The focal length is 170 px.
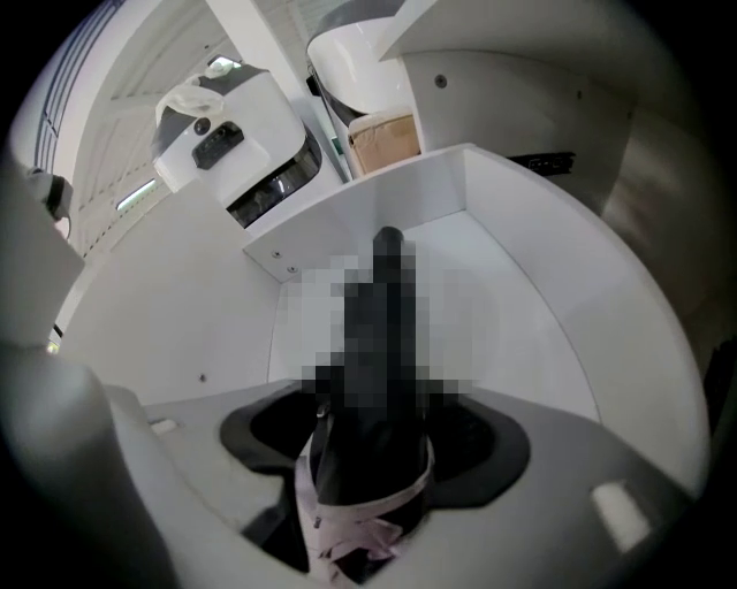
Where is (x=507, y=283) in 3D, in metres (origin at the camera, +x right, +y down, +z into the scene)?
(0.134, -0.009, 0.144)

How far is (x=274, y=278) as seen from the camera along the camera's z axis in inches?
9.61

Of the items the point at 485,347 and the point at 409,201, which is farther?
the point at 409,201

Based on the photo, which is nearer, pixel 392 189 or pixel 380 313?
pixel 380 313

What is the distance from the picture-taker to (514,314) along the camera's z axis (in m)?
0.130

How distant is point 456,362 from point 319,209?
8.23 inches

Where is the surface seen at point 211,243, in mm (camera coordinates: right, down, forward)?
(-183, -58, 156)

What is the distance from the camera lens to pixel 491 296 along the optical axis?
0.479ft

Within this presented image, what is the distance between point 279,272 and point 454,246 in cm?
23.8

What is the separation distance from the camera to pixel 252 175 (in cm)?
43.2

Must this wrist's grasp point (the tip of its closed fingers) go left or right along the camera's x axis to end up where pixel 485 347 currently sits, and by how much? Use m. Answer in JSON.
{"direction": "right", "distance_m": 0.106}

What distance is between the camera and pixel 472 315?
0.477 ft

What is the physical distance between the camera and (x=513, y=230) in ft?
0.418

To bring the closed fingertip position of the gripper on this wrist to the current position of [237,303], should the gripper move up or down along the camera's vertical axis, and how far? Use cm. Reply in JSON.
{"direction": "up", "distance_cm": 4.1}

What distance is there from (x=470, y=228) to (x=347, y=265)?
0.166 m

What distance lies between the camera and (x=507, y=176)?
4.18 inches

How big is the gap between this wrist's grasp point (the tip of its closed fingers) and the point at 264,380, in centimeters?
15.0

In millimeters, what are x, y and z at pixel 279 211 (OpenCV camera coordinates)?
(-319, -290, 540)

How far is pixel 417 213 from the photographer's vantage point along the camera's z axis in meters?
0.205

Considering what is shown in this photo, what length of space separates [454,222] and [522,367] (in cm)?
18.0

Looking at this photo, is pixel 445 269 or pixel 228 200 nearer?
pixel 445 269

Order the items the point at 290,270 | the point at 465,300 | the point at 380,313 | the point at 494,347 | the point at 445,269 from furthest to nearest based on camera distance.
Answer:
the point at 290,270
the point at 445,269
the point at 465,300
the point at 494,347
the point at 380,313

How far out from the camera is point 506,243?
0.145 meters

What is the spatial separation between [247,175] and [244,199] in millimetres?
81

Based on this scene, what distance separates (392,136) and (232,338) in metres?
0.367

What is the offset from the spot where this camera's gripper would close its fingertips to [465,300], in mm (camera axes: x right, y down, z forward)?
(99, -46, 48)

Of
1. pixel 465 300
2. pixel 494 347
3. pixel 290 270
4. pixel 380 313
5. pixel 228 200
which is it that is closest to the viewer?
pixel 380 313
